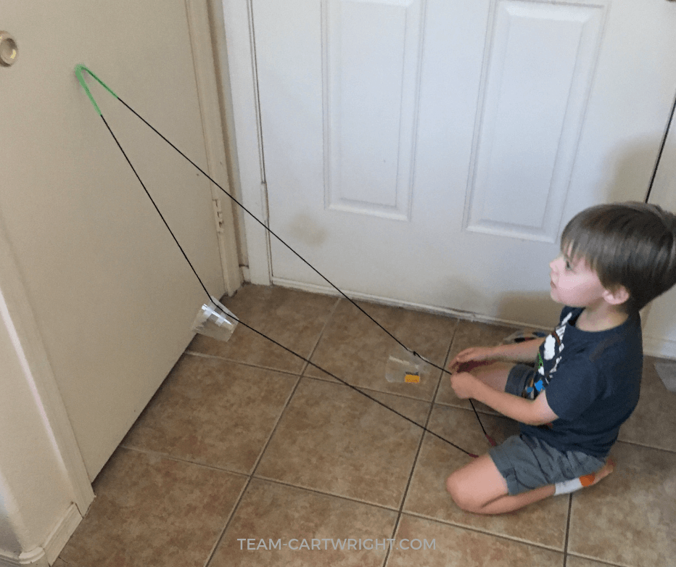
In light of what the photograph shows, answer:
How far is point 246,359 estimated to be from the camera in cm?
163

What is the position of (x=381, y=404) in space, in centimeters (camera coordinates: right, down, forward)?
(10, 28, 151)

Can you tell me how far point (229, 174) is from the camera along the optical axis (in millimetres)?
1687

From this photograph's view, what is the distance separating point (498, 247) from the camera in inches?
62.8

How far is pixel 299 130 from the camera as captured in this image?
5.17 ft

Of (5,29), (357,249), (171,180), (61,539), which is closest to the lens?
(5,29)

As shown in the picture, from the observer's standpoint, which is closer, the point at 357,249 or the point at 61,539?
the point at 61,539

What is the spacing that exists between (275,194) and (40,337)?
0.76 meters

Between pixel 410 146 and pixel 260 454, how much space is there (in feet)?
2.51

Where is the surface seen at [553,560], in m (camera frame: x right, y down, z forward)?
(0.39, 0.50, 1.20)

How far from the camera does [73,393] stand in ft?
3.94

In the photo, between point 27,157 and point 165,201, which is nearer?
point 27,157

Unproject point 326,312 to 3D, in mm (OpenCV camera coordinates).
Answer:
(-32, 79, 1776)

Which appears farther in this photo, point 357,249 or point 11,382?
point 357,249

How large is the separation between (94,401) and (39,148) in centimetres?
50

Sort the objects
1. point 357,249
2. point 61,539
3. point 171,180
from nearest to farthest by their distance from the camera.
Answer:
point 61,539 → point 171,180 → point 357,249

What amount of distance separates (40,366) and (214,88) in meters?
0.77

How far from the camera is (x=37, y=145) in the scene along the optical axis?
102 cm

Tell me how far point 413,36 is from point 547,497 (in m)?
0.98

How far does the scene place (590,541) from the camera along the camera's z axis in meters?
1.23

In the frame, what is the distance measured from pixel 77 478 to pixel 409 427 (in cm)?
68

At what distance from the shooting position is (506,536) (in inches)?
48.7

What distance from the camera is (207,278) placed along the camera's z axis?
5.57ft
